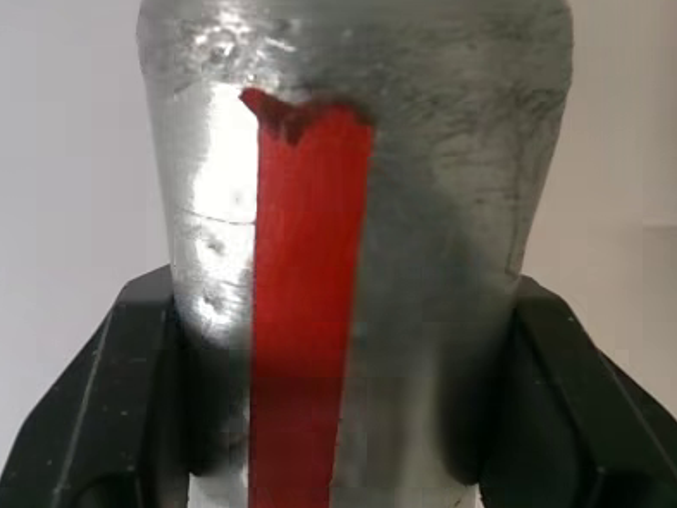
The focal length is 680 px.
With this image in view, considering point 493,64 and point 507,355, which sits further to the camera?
point 507,355

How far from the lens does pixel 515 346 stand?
0.256 feet

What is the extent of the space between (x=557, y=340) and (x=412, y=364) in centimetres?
1.8

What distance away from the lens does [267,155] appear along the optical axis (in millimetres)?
59

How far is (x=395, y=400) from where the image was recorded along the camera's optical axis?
70mm

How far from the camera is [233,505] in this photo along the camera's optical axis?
0.269 ft

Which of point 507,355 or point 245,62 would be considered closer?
point 245,62

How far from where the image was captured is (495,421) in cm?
8.4

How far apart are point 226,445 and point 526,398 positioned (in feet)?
0.109

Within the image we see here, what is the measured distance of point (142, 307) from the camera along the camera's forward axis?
0.076 m

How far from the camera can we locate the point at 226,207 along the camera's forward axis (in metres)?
0.062

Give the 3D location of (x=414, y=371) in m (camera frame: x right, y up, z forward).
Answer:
(0.007, -0.012, 0.069)

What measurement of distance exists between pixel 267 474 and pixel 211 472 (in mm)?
11

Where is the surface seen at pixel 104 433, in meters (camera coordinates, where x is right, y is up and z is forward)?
(-0.021, -0.016, 0.060)

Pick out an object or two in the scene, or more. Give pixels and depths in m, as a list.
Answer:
- lidless silvery red-striped jar [352,241]: 0.061 m

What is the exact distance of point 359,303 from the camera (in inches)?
2.50

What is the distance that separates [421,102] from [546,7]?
0.054 ft
